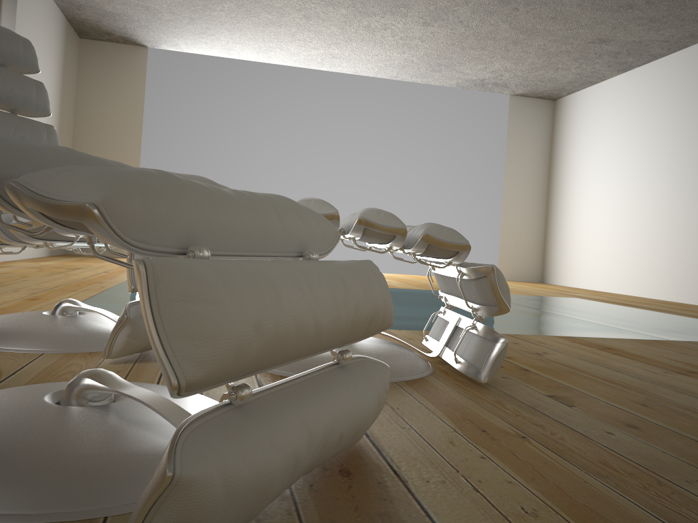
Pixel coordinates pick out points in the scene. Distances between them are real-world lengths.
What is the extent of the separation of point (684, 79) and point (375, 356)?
18.5ft

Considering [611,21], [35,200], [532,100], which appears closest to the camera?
[35,200]

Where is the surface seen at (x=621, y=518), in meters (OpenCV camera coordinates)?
(0.35, 0.35, 0.77)

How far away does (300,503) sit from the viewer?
2.45ft

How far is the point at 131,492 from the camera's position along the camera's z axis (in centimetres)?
71

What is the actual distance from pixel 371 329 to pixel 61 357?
0.95 meters

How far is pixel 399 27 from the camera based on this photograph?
5812 millimetres

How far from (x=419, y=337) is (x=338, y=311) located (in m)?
1.52

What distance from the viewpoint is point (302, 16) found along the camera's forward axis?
18.7ft

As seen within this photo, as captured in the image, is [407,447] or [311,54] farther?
[311,54]

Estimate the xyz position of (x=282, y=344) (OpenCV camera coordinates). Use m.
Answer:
(-0.07, 0.11, 0.64)

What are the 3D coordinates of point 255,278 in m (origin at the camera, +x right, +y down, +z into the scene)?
(-0.10, 0.04, 0.62)

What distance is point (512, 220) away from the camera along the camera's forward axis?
799 centimetres

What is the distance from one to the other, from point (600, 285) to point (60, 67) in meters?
6.26

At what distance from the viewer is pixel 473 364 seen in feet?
4.90

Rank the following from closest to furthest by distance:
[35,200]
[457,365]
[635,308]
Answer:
[35,200], [457,365], [635,308]

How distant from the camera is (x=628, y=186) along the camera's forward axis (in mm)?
6523

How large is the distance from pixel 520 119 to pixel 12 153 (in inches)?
313

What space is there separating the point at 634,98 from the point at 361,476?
22.0 ft

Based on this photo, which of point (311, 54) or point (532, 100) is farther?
point (532, 100)

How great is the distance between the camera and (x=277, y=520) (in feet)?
2.29

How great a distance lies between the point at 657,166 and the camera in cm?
610

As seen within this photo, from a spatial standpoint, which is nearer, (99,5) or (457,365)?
(457,365)
